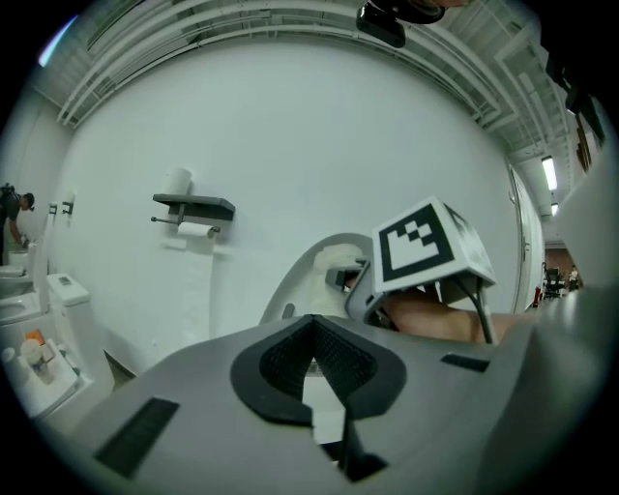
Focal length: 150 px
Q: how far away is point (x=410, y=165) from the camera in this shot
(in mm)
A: About 526 mm.
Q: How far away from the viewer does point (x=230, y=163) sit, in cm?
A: About 45.0 cm.
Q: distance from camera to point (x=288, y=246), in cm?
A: About 45.7 cm.
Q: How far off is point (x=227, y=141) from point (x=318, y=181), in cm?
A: About 39.4 cm.
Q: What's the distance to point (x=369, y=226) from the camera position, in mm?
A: About 487 mm.
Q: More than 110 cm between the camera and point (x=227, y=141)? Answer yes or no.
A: No.
